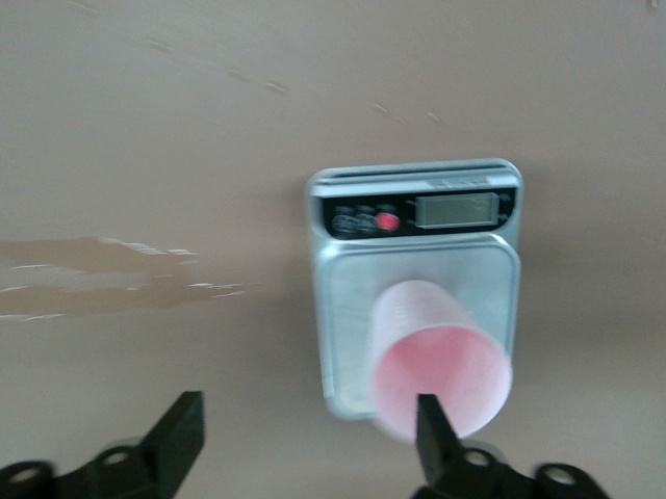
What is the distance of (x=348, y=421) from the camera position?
378 millimetres

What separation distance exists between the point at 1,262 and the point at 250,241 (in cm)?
19.9

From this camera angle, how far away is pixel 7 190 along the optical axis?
29.6cm

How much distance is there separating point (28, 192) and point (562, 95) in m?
0.39

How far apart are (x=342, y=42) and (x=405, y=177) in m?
0.10

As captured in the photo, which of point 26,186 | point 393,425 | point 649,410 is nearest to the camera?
point 393,425

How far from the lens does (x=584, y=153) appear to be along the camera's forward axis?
0.966 feet

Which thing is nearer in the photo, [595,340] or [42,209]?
[42,209]

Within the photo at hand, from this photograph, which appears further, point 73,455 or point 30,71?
point 73,455

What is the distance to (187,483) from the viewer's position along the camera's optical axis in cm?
40.1

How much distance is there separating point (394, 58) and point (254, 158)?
119 mm

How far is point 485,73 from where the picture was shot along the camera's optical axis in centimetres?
27.4

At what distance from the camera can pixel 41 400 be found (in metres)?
0.36

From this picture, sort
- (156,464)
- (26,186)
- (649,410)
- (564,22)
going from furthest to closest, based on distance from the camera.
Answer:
(649,410)
(26,186)
(564,22)
(156,464)

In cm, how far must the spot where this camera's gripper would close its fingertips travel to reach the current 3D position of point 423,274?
15.5

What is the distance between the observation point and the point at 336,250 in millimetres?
293

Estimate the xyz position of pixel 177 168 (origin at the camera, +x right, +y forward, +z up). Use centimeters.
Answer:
(-11.6, 29.3, 6.2)

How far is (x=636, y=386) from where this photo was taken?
0.37m

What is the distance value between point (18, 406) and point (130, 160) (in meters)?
0.26

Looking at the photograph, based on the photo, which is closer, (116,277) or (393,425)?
(393,425)

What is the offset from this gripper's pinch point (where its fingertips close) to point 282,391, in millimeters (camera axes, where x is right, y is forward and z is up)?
(-38, 199, -62)

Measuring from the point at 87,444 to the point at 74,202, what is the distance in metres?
0.24

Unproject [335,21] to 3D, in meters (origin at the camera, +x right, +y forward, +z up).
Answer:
(0.000, 0.261, 0.152)

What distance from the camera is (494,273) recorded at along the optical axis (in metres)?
0.30

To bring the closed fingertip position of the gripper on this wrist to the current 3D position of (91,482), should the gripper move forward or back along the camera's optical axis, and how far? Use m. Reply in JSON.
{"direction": "back", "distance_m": 0.065}

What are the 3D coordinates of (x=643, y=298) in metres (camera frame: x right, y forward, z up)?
(0.260, 0.337, -0.038)

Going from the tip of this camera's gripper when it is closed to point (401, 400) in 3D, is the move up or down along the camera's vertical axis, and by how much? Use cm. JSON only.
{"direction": "down", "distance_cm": 2.3}
